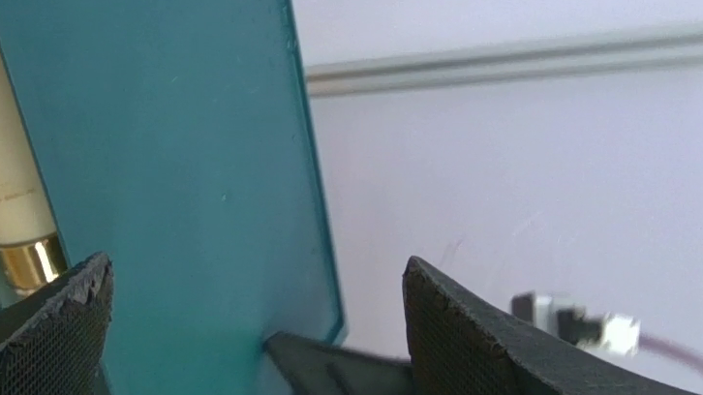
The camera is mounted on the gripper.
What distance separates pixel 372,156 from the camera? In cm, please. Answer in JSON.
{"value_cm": 64.3}
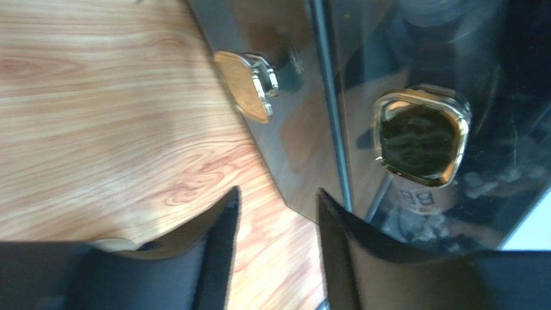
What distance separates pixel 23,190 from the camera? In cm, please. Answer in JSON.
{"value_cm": 11.8}
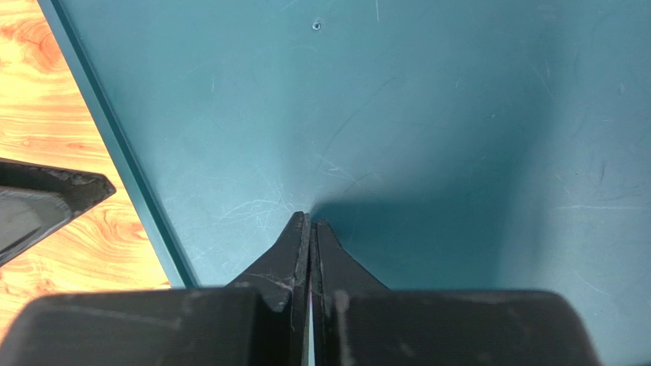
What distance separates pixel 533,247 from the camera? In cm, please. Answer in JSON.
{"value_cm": 12.9}
